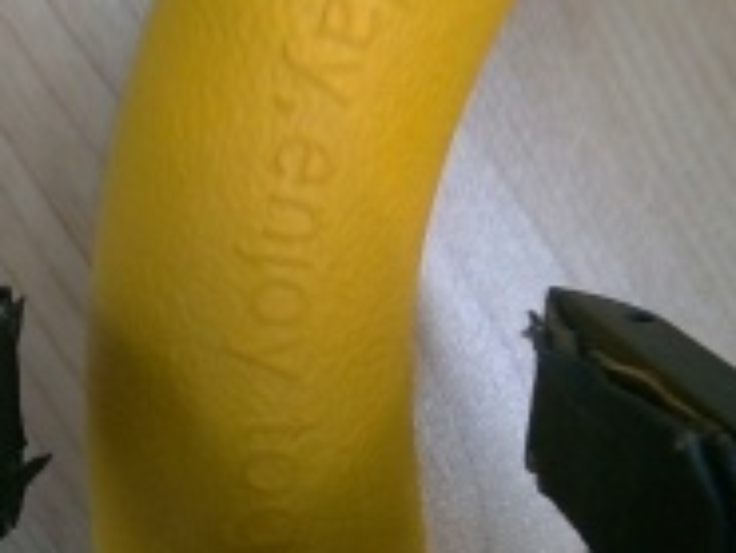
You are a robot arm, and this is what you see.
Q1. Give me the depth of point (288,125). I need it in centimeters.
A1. 8.9 cm

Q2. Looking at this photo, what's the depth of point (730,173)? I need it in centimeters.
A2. 14.4 cm

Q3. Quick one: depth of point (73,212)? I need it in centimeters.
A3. 12.3 cm

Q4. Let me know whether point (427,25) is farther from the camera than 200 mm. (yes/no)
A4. No

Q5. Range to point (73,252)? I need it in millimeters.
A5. 123 mm

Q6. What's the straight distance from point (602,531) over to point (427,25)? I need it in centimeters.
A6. 5.3 cm

